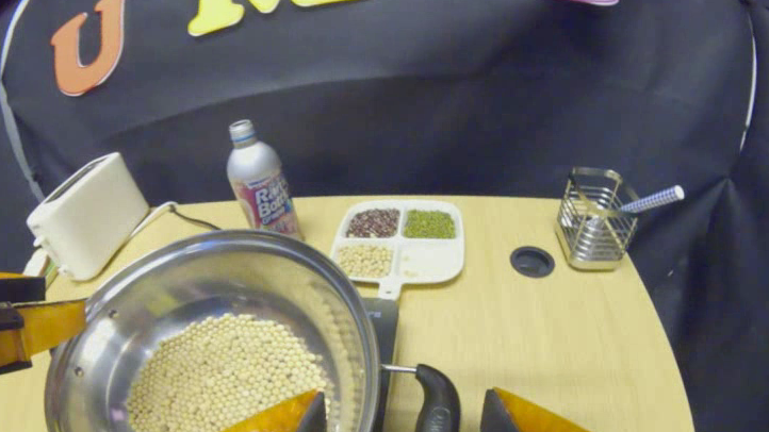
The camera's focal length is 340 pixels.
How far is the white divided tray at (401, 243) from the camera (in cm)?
40.6
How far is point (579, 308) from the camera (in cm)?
31.4
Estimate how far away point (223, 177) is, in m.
0.606
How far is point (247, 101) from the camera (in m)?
0.484
